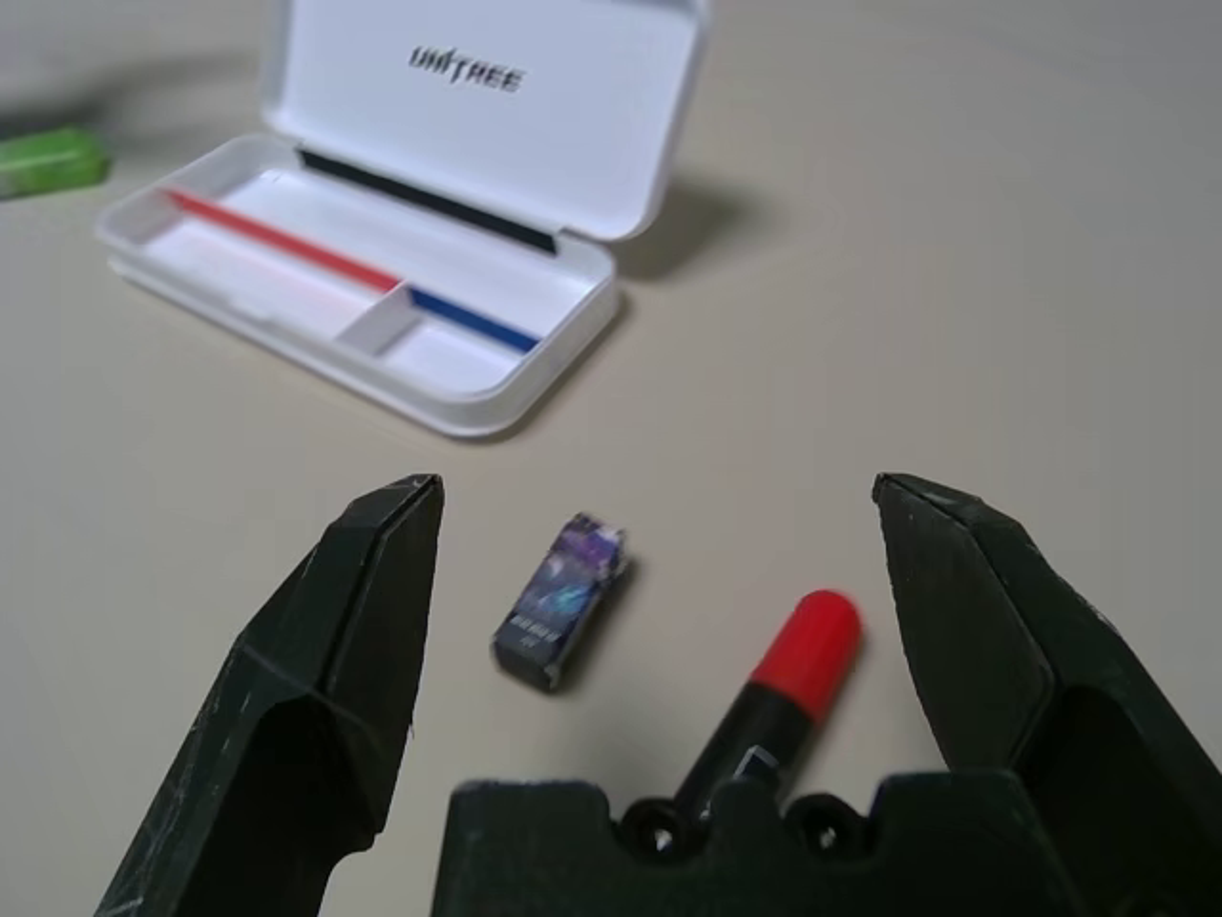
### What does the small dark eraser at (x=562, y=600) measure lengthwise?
Approx. 4.1 cm.

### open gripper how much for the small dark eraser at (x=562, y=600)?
Approx. 1.6 cm.

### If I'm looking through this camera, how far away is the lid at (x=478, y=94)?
Approx. 27.3 cm.

